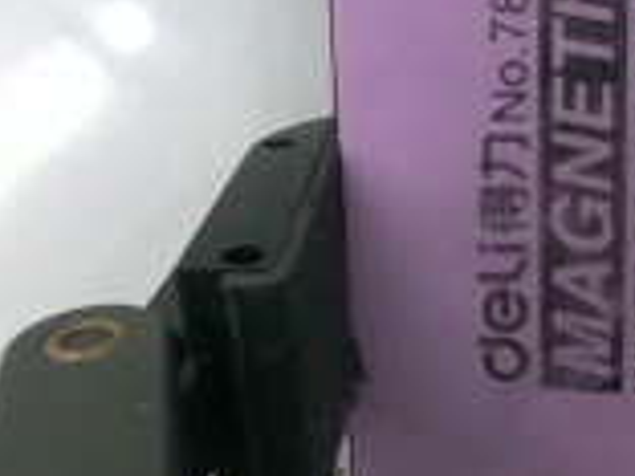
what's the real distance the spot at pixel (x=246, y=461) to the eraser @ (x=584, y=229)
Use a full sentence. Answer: Between the spot at pixel (x=246, y=461) and the eraser @ (x=584, y=229), the distance is 4.2 centimetres.
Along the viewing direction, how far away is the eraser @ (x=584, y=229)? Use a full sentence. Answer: Seen from the camera, the eraser @ (x=584, y=229) lies at a depth of 9.3 centimetres.
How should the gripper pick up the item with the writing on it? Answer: Hold it by its opposite sides with a gentle, even squeeze so the printed surface isn't dented or scuffed.
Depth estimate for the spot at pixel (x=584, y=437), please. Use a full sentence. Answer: The range from the camera to the spot at pixel (x=584, y=437) is 9.6 centimetres.
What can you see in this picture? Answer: I can see a purple item with dark printed lettering, a dark gripper finger and a pale, shiny surface behind them.
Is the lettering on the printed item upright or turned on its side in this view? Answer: The lettering is turned on its side, reading from bottom to top.
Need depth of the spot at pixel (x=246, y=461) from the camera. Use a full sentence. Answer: The distance from the camera to the spot at pixel (x=246, y=461) comes out to 8.5 centimetres.
